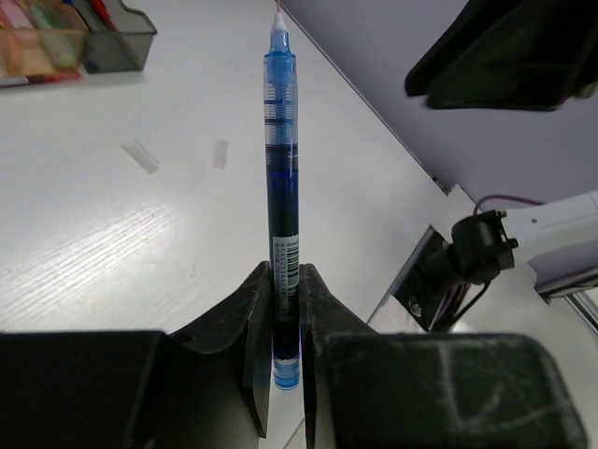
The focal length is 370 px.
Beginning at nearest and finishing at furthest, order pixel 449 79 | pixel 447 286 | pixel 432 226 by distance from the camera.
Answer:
pixel 449 79, pixel 447 286, pixel 432 226

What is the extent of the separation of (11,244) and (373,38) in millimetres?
721

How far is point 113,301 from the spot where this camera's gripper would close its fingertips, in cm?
25.8

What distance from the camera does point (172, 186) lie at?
1.400 feet

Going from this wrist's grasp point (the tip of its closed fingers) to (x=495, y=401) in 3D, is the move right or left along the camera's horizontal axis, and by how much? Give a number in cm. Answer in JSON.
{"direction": "right", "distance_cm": 2.2}

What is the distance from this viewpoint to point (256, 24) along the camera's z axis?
0.68 m

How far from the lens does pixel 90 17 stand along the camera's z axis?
47.3 centimetres

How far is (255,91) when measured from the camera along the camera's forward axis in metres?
0.59

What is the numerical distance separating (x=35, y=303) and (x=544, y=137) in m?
0.80

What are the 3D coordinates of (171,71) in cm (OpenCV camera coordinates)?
(-18.3, -22.2, 51.1)

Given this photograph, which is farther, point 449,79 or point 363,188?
point 363,188

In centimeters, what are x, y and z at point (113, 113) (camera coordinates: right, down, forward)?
(-22.3, -13.7, 43.0)

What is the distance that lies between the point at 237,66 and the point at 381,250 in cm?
37.7

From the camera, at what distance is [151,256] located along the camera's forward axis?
0.38m

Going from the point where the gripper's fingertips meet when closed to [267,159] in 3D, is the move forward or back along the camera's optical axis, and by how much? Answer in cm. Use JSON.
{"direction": "back", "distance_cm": 4.3}

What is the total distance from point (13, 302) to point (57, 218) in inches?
3.34

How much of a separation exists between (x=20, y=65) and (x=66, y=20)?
0.243 feet

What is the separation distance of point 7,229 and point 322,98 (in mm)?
532

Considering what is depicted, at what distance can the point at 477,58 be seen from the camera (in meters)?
0.20

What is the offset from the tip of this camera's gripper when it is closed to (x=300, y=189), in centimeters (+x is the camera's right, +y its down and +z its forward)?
(0.4, -7.5, 39.0)

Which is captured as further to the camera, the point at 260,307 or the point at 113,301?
the point at 113,301

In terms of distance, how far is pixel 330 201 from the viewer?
56.3 centimetres

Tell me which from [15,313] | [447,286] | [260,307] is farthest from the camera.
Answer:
[447,286]

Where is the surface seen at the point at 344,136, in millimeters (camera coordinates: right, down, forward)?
(78, -170, 665)

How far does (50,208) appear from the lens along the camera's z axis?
0.35m

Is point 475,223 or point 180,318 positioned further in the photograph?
point 475,223

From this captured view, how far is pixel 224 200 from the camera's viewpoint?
45.8 centimetres
